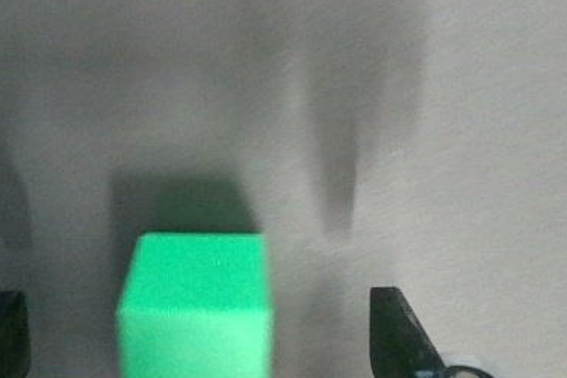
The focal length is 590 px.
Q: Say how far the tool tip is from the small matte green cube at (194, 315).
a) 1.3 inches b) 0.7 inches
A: a) 1.3 inches
